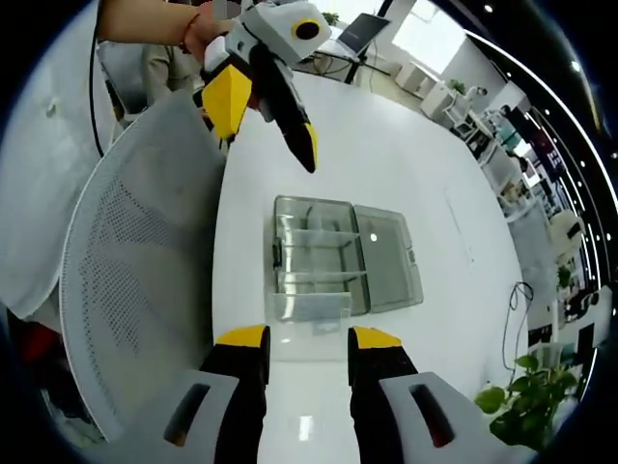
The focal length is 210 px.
> How much distance separates the camera from the point at [457, 288] (mm)? Return JSON.
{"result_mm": 362}
> How much distance separates the camera from the point at [386, 330] (mm)? Return JSON.
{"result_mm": 279}
> How much distance separates the camera from the point at [446, 237] (mm)? Return JSON.
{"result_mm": 414}
> How much distance separates the camera from the point at [294, 405] (mm)? Return JSON.
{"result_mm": 199}
> How much distance separates the camera from the point at [153, 321] (mm)? Return JSON.
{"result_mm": 146}
